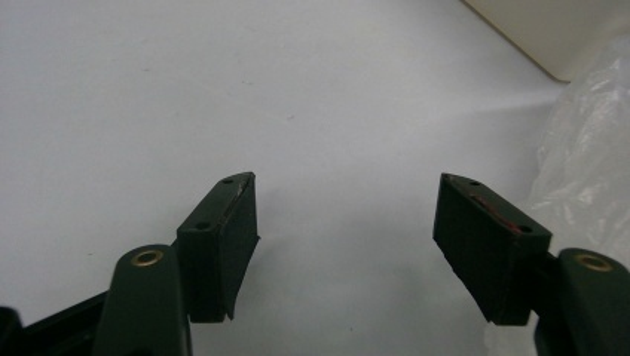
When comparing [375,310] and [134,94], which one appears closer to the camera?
[375,310]

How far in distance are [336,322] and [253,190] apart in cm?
5.0

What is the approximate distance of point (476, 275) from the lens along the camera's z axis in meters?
0.078

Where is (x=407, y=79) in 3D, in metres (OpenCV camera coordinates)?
(0.050, -0.054, 0.174)

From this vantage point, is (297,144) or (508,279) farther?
(297,144)

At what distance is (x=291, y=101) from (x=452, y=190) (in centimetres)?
9.6

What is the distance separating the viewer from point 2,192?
124mm

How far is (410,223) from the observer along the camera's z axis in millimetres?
125

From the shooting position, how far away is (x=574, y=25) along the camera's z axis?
0.519ft

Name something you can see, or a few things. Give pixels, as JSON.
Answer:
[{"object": "clear plastic bag", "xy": [587, 171]}]

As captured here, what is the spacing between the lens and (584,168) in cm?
12.1

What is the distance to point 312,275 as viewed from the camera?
0.112 metres

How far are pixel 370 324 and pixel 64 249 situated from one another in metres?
0.109

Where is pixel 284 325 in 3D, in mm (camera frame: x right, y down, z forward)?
(-10, 47, 102)

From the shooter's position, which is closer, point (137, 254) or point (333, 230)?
point (137, 254)

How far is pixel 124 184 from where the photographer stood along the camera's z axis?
12.8cm

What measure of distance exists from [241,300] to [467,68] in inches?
6.66

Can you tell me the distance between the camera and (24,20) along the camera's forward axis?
0.605ft
